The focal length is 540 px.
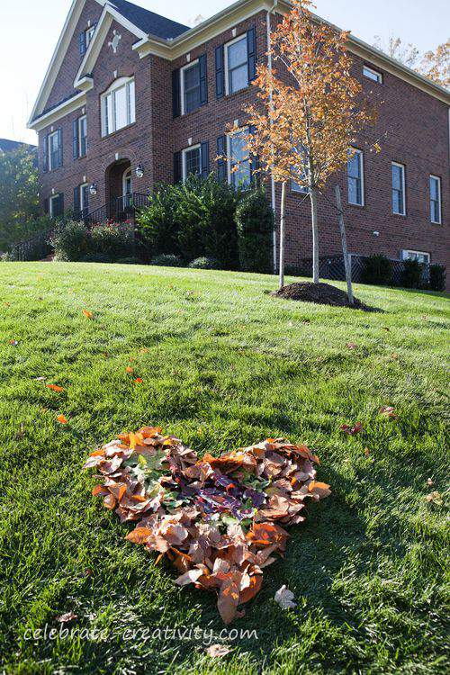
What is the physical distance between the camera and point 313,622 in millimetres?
1996

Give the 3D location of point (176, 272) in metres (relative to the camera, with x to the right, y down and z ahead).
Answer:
(-0.85, -1.15, 9.50)

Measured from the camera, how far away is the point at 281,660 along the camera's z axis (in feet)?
6.07

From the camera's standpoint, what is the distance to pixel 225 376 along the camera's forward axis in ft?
12.8

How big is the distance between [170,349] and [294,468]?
1.86 metres

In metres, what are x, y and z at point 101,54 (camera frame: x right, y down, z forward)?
(-4.41, -10.09, 19.14)

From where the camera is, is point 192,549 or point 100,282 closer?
point 192,549

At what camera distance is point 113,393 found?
3.53m

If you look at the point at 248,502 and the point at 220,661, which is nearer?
the point at 220,661

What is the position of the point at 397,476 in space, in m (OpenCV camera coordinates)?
(0.95, 0.77, 2.96)

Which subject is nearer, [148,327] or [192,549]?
[192,549]

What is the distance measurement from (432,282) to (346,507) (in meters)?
15.6

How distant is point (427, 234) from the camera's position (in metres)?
19.7

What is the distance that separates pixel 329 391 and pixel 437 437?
78 cm

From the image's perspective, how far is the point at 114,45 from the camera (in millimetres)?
18328

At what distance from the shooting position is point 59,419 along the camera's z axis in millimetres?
3137

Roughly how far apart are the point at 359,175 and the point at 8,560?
16820mm

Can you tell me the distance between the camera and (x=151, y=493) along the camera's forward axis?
253 cm

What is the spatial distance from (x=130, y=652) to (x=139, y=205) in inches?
620

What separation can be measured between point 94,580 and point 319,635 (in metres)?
0.87

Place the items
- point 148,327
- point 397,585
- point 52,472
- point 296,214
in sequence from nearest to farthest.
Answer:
point 397,585 → point 52,472 → point 148,327 → point 296,214

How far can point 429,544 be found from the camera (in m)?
2.43

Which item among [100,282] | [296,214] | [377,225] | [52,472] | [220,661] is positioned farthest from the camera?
[377,225]
